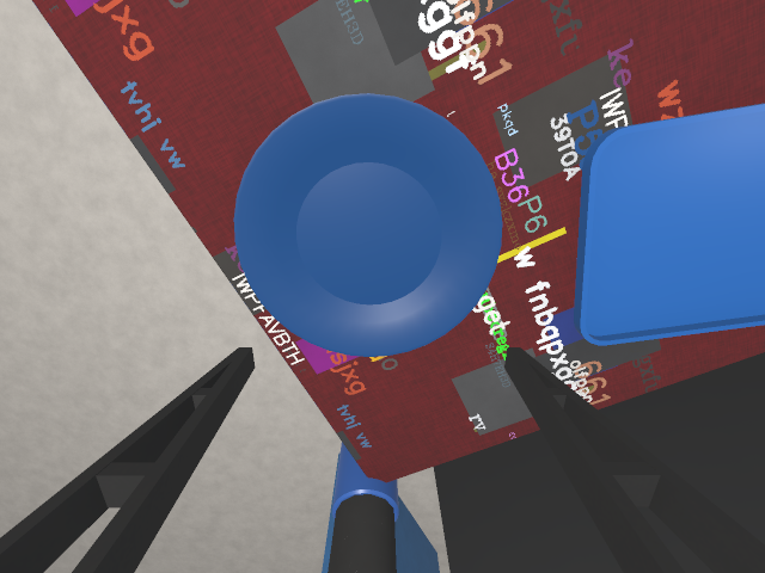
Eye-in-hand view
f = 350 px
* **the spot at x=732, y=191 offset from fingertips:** 0.327 m right, 0.027 m up, 0.242 m forward
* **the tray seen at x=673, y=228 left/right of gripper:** Right
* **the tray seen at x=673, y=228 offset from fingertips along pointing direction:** 0.244 m
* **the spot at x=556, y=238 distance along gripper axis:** 0.248 m
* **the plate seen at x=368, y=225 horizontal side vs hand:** Left
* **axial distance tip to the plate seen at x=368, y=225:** 0.244 m
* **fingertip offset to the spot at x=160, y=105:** 0.189 m left, 0.099 m up, 0.246 m forward
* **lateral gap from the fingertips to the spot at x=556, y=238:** 0.174 m right
